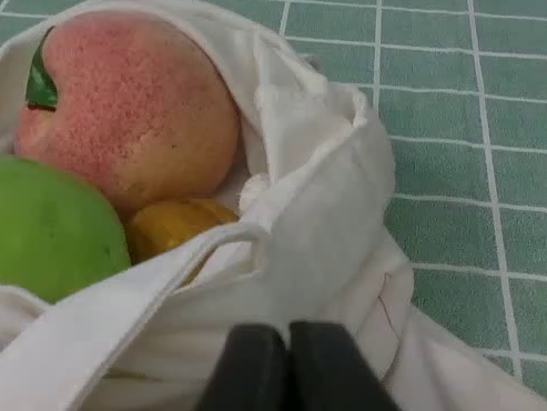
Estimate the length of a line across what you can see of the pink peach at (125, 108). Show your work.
Physical size ≈ 7.5 cm
Edges: (42, 57), (230, 172)
Size in pixels = √((230 − 42)² + (172 − 57)²) = 220 px
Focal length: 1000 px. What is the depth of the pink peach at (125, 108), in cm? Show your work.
Depth = focal length × physical size ÷ size in pixels = 1000 × 7.5 ÷ 220 = 34.1 cm
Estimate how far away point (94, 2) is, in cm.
36.1
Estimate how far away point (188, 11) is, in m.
0.37
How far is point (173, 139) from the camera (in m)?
0.33
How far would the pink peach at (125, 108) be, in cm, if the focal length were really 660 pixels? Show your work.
Depth = focal length × physical size ÷ size in pixels = 660 × 7.5 ÷ 220 = 22.5 cm
